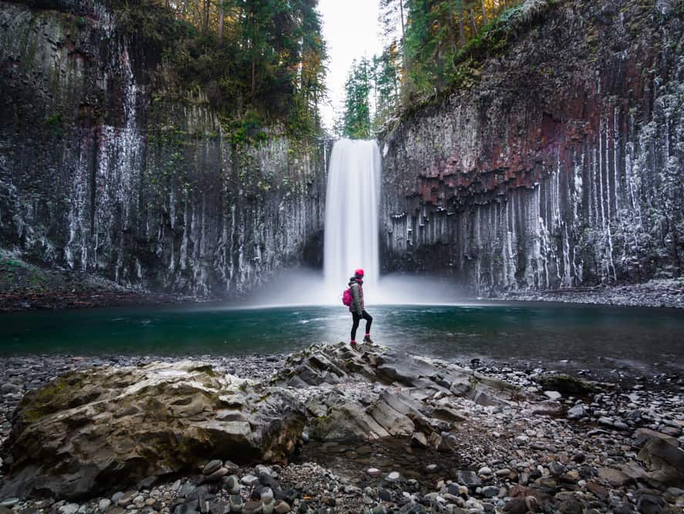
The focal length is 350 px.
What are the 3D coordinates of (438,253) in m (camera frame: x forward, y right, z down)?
(27.70, 7.66, -0.24)

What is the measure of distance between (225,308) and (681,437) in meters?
20.5

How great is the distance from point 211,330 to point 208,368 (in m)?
9.10

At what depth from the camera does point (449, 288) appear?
27.2m

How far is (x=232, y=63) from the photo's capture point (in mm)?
27769

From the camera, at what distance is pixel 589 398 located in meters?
4.99

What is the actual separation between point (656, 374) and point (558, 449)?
4.39 m

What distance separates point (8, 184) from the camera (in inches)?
886

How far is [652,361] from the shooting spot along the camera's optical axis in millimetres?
7026

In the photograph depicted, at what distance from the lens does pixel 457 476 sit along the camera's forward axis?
3.06m

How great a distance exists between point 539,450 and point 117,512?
3705 millimetres

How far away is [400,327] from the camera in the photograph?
13.2 meters

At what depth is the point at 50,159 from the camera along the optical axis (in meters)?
23.8

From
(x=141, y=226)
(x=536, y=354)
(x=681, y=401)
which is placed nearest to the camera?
(x=681, y=401)

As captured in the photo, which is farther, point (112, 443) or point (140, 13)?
point (140, 13)

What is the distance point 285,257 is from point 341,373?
891 inches

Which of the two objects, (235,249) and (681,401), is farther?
(235,249)

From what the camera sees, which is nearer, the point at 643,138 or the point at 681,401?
the point at 681,401

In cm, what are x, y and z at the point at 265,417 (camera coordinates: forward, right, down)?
(365, -79, 166)

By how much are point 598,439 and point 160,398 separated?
14.9 ft

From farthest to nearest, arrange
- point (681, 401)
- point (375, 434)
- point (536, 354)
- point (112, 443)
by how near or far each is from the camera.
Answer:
1. point (536, 354)
2. point (681, 401)
3. point (375, 434)
4. point (112, 443)

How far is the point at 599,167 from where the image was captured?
2050 centimetres

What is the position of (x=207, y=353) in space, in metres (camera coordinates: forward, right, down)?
(9.17, -3.48, 2.50)
